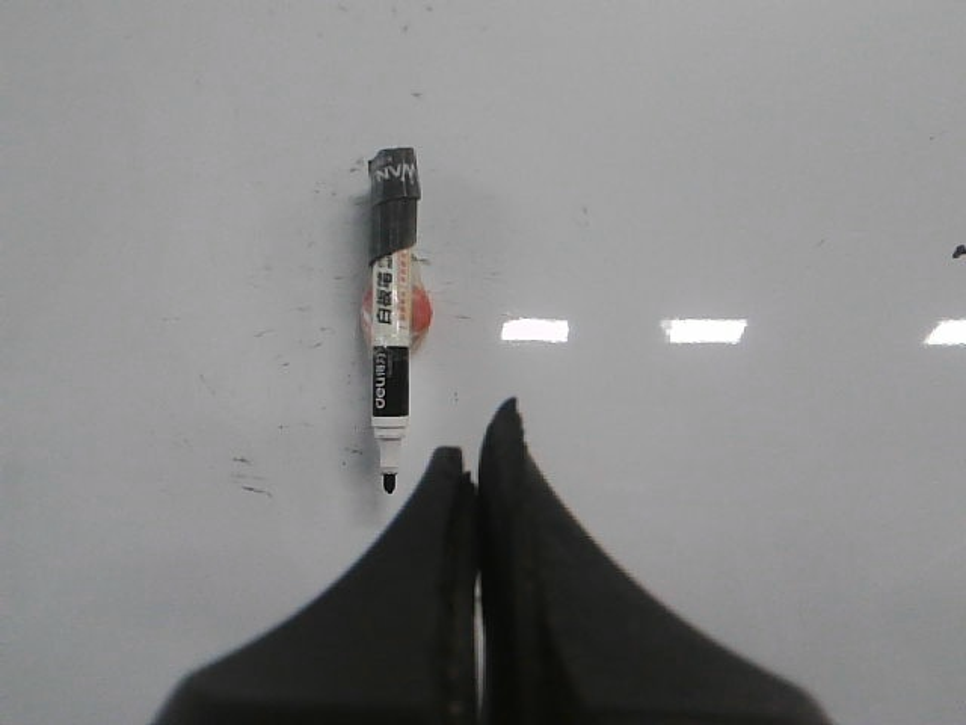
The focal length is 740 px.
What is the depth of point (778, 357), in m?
0.330
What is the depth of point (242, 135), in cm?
32.4
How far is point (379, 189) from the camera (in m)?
0.298
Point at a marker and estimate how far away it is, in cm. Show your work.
Pixel: (394, 177)
Opposite edges: (393, 148), (396, 476)
Apparent size = sqrt((396 - 393)^2 + (476 - 148)^2) = 328 px
Physical size: about 13.2 cm
Distance from the camera = focal length * physical size / apparent size = 740 * 13.2 / 328 = 29.8 cm
